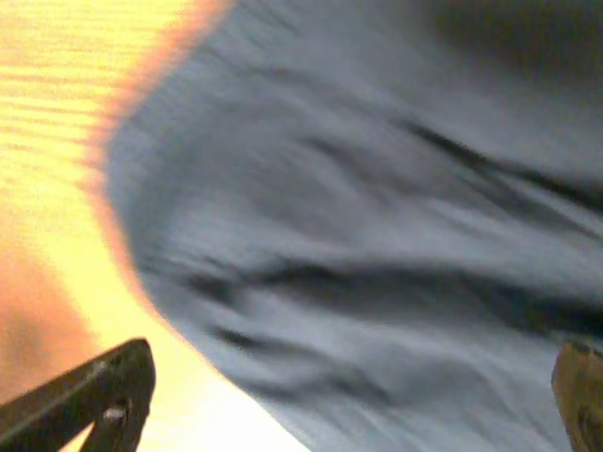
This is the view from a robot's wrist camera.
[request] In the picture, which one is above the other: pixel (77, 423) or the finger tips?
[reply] The finger tips.
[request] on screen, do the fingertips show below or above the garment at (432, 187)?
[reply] Below.
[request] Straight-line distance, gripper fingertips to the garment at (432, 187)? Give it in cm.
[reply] 16.6 cm.
